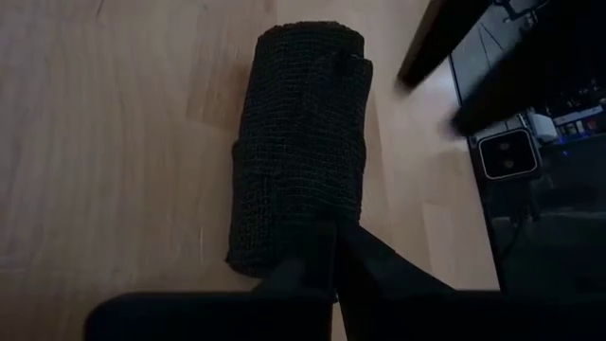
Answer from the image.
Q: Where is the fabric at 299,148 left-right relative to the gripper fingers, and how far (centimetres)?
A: left: 1.2
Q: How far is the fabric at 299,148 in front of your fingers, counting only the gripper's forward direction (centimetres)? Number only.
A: 1.3
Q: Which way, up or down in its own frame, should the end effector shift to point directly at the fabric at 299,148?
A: up
